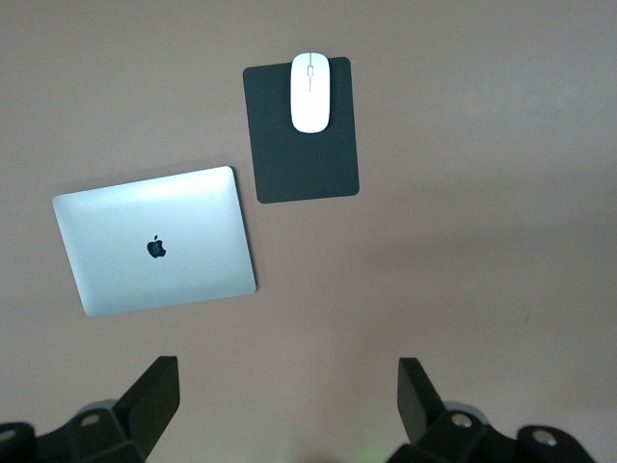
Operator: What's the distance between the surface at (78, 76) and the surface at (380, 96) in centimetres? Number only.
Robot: 46.9
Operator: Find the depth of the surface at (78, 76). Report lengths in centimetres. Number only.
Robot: 57.5
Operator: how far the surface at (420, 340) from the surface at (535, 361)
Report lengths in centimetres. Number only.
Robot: 20.5
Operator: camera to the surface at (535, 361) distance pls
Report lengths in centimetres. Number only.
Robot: 64.6
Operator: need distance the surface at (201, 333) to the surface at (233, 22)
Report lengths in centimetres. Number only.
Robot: 50.4
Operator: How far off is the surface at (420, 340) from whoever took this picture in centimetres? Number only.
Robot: 64.4
